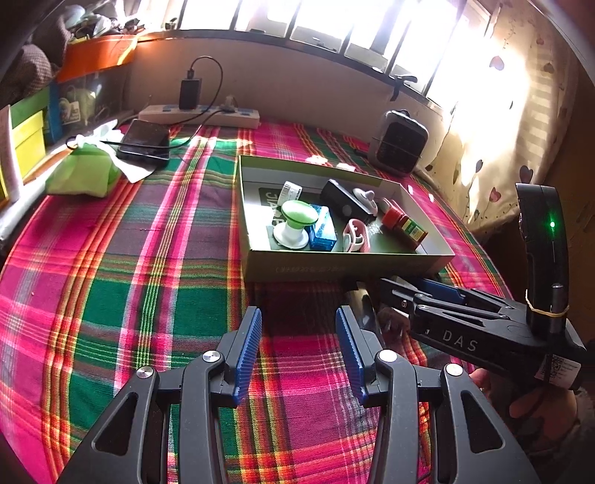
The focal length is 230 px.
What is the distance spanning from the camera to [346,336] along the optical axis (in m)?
0.094

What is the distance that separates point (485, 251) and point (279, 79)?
615 millimetres

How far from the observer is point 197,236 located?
18.6 centimetres

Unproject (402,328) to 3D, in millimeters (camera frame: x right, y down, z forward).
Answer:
(91, 65, 175)

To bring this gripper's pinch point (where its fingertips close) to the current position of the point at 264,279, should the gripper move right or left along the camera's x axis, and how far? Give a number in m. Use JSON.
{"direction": "left", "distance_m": 0.023}

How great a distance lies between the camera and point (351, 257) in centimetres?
17.2

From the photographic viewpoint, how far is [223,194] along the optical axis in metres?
0.234

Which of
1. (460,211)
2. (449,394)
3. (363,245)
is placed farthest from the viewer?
(460,211)

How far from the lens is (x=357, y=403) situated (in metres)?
0.127

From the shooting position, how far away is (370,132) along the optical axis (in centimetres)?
56.5

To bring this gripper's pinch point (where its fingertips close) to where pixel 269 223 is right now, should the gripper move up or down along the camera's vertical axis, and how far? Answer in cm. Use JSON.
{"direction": "up", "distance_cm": 6.3}

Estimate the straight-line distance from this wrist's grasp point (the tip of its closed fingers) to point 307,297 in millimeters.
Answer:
47

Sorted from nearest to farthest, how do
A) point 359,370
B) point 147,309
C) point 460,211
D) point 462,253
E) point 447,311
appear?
point 359,370 → point 447,311 → point 147,309 → point 462,253 → point 460,211

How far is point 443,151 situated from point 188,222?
716 mm

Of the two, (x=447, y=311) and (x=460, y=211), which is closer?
(x=447, y=311)

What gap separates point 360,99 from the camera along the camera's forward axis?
49.4cm

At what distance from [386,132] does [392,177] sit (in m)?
0.098

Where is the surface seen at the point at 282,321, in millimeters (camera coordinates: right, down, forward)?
(-10, 48, 158)

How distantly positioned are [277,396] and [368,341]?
73 millimetres

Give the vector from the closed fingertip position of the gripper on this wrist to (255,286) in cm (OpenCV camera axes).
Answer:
(-3.1, -1.0, 3.9)

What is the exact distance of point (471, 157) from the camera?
484 mm

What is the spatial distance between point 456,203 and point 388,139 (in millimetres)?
337

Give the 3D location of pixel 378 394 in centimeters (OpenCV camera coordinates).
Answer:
(2.7, 4.7, 6.3)

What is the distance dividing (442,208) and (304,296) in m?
0.436

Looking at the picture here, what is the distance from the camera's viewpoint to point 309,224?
18.8 cm

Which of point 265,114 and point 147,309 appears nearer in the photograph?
point 147,309
